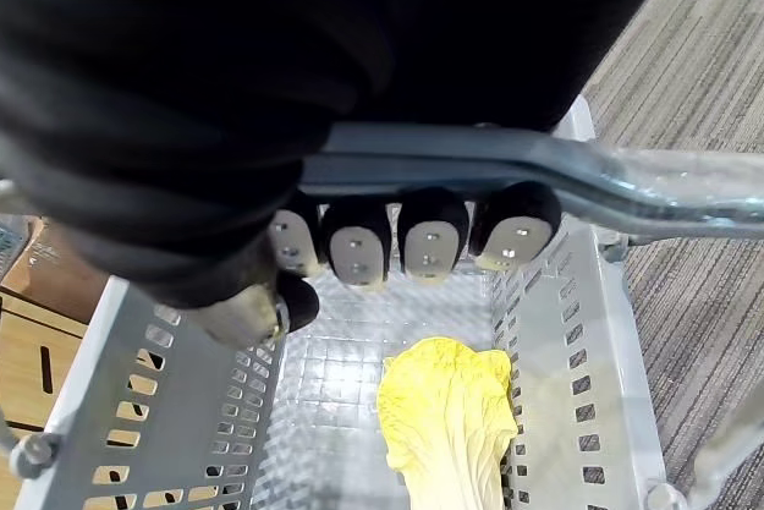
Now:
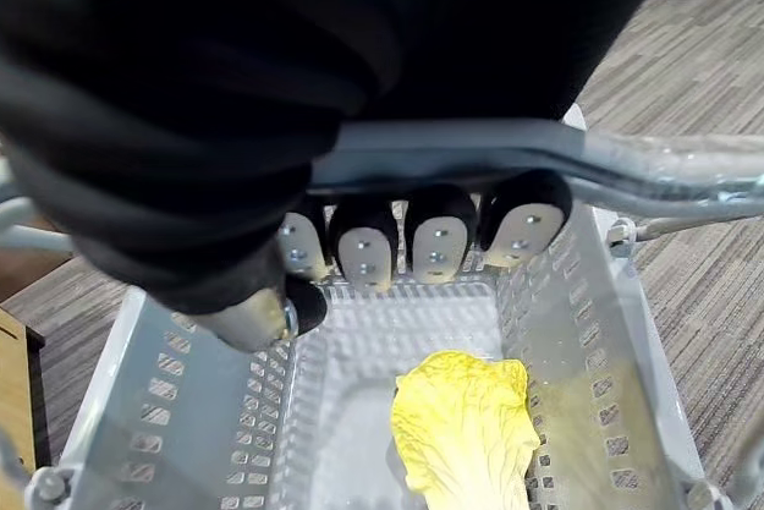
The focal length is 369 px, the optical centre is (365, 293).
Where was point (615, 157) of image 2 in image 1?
moved
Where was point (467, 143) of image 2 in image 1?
moved
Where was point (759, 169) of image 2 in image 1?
moved
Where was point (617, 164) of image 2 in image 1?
moved
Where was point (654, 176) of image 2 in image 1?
moved
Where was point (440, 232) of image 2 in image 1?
moved
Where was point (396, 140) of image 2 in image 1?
moved
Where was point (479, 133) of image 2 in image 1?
moved
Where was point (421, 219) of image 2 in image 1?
on the gripper
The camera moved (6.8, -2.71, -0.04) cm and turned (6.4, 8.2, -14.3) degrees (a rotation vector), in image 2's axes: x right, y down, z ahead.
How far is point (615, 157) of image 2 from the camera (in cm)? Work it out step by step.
Match in image 1: it moved, so can't triangulate
Depth ~ 7.2 cm
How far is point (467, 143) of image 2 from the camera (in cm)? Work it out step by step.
Match in image 1: it moved, so can't triangulate
Depth ~ 7.2 cm
